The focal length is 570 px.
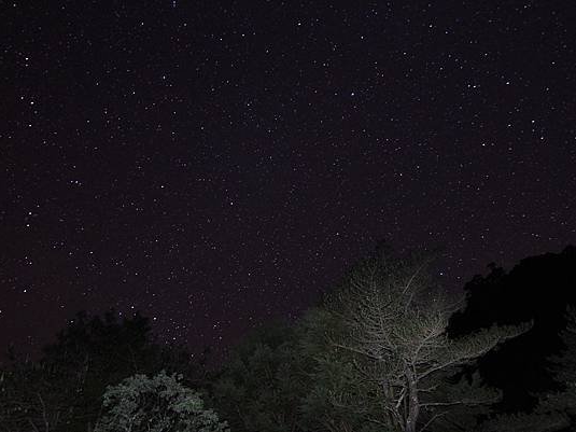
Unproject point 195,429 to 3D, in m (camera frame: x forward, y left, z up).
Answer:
(15.53, 2.53, -5.84)

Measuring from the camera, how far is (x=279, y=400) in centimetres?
2498

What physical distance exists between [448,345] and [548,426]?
3.63 m

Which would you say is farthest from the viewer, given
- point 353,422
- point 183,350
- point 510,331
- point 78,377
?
point 183,350

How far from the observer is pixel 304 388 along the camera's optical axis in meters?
23.4

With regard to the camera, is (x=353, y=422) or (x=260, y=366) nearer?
(x=353, y=422)

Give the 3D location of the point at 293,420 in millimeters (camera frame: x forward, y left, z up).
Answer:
(25043, -239, -9028)

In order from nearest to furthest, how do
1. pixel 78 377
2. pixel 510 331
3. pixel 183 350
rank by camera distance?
pixel 510 331 → pixel 78 377 → pixel 183 350

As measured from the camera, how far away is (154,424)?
15.8 metres

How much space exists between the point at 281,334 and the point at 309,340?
254 inches

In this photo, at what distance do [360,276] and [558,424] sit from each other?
723 centimetres

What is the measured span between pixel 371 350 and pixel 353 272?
2555 mm

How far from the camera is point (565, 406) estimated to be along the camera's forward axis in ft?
53.7

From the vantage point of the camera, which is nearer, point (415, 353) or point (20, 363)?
point (415, 353)

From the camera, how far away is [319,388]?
18.8 m

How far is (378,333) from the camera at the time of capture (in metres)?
17.7

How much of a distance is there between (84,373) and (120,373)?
1.59m

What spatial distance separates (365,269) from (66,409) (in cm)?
1280

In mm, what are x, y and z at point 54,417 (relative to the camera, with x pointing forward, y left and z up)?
(21550, 8870, -7655)

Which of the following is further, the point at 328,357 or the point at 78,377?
the point at 78,377

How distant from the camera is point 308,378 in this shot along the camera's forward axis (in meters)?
23.6

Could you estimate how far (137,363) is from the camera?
27477 mm

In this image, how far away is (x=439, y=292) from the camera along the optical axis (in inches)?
697
